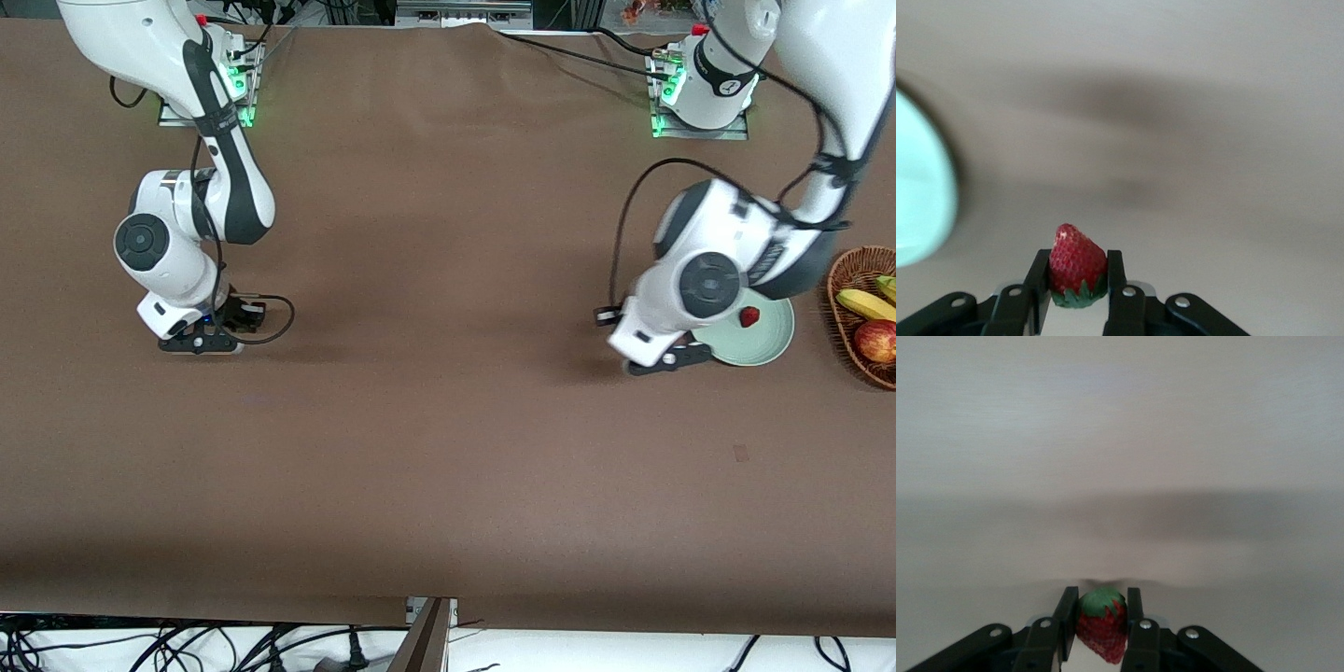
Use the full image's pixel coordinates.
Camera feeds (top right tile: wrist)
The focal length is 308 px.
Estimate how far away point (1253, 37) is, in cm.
21.7
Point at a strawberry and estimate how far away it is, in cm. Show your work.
Location: (1078, 261)
Opposite edges: (1078, 230), (1078, 307)
Apparent span = 307 - 230 = 77 px
Physical span ≈ 3.4 cm
Distance from the camera = focal length * physical span / apparent span = 308 * 3.4 / 77 = 13.6 cm
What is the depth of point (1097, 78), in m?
0.24
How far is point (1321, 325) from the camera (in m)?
0.31
